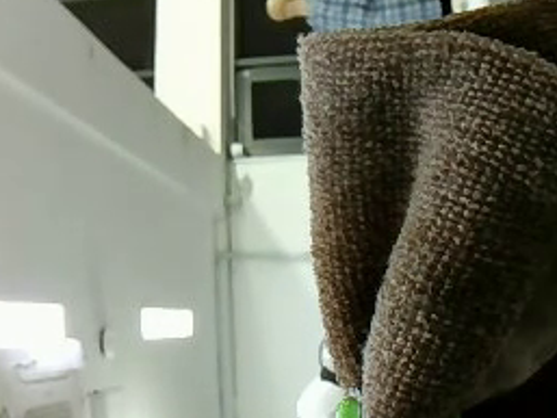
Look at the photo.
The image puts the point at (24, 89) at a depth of 3.25 m.
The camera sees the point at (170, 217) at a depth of 5.07 m.
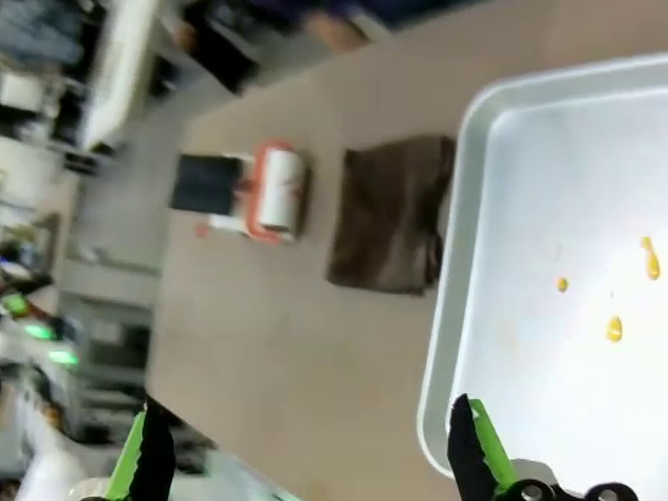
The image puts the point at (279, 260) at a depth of 0.74 m.
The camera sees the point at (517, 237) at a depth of 0.45 m.
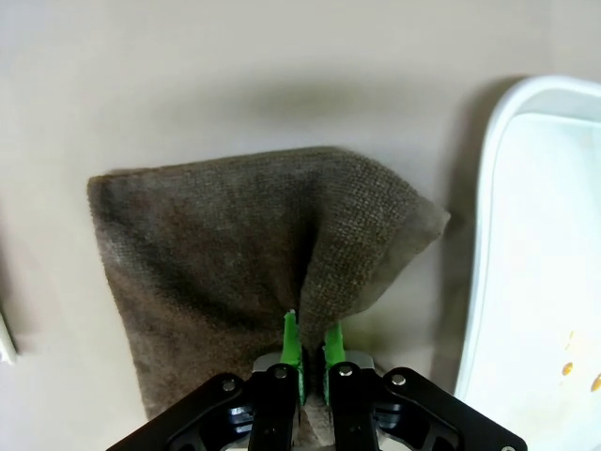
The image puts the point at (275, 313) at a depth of 0.15 m.
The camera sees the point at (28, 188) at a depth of 0.15 m.
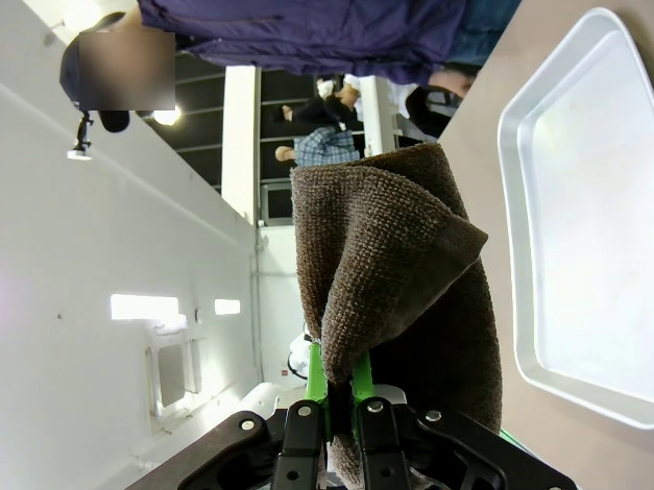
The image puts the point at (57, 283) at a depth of 1.75 m.
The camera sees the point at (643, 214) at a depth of 0.24 m.
